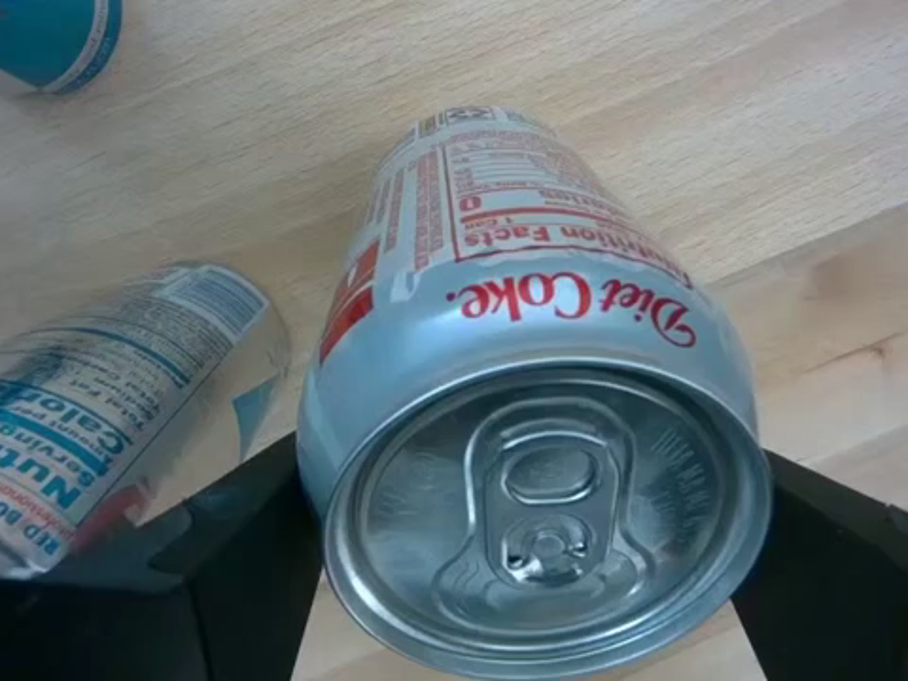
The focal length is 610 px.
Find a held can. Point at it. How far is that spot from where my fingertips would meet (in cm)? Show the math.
Where the fingertips would meet: pixel (516, 453), depth ≈ 11.0 cm
Held can: pixel (540, 409), depth ≈ 7.8 cm
Ahead = object depth − fingertip depth = 7.8 − 11.0 = -3.2 cm
Right of the fingertips ≈ 0.0 cm
Down from the fingertips ≈ -1.1 cm
Distance = √(ahead² + right² + down²) = √((-3.2)² + 0.0² + (-1.1)²) = 3.4 cm
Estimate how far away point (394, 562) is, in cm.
8.7
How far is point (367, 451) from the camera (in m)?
0.08
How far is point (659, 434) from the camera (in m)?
0.08
